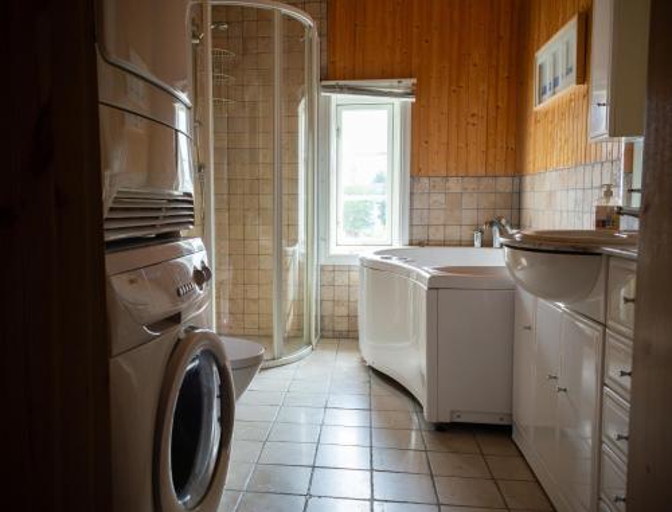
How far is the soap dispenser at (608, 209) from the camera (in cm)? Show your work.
Edge pixels: (607, 183), (607, 229)
True size: about 19.9 cm
Apparent size = 229 - 183 = 46 px
Focal length: about 500 px
Distance from the camera = focal length * true size / apparent size = 500 * 19.9 / 46 = 216.3 cm
